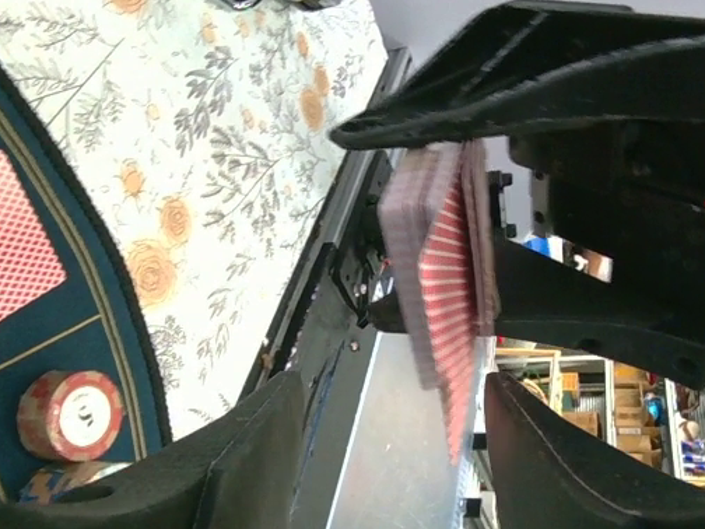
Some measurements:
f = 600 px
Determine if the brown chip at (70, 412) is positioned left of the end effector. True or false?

True.

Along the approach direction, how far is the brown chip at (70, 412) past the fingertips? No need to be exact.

5 centimeters.

